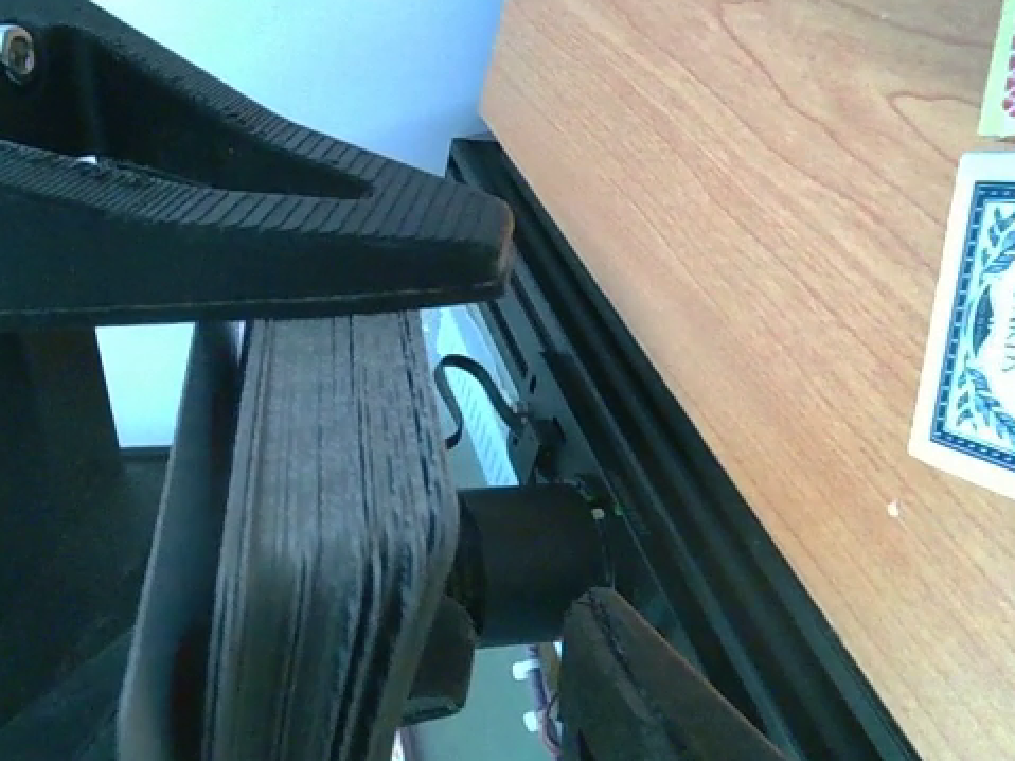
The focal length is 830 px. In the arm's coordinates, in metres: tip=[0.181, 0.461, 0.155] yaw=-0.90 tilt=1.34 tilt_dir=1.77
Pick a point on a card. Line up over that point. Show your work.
Card: at (994, 422)
Spot straight below the gripper: right of the picture
Error right in the picture ≈ -0.033 m
Error up in the picture ≈ 0.018 m
Picture right, in the arm's axes = (cos(yaw), sin(yaw)) = (cos(-0.90), sin(-0.90)) = (0.622, -0.783)
Picture up, in the arm's axes = (-sin(yaw), cos(yaw)) = (0.783, 0.622)
Move = error right * picture right + error up * picture up = -0.033 * (0.622, -0.783) + 0.018 * (0.783, 0.622) = (-0.006, 0.037) m
Target = tip + move = (0.181, 0.461) + (-0.006, 0.037) = (0.175, 0.498) m
Length of the move = sqrt((-0.006)^2 + 0.037^2) = 0.037 m
Lined up before the move (within 0.02 m)? 0.037 >= 0.02, so no
